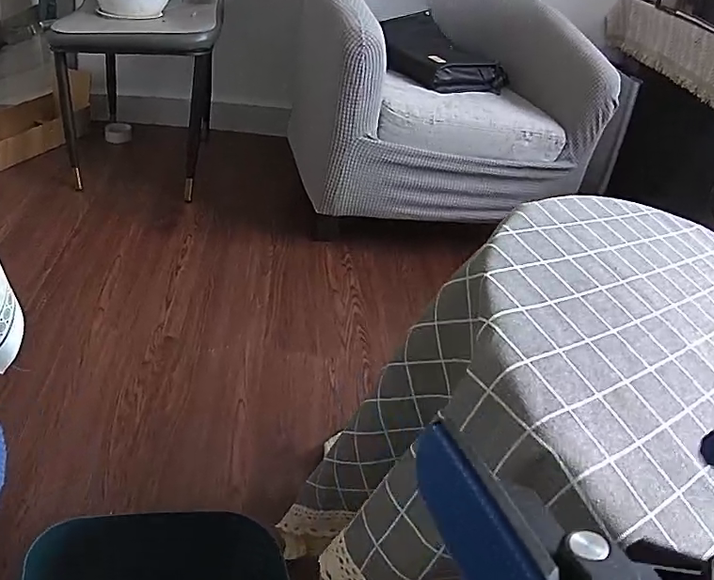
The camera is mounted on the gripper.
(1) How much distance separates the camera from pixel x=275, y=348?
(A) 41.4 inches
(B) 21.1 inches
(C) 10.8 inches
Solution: A
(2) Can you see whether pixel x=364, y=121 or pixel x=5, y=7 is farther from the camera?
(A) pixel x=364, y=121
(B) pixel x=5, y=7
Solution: B
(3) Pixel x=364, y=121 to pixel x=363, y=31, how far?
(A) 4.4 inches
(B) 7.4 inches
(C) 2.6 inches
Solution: B
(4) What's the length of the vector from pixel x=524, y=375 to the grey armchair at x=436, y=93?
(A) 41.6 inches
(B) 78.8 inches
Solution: A
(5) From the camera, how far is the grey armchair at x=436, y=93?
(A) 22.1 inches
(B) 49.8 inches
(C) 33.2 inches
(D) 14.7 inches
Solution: B
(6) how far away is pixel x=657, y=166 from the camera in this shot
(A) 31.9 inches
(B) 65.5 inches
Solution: B
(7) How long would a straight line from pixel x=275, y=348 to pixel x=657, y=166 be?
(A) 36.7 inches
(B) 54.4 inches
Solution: B
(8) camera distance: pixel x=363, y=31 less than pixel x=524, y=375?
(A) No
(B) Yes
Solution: A
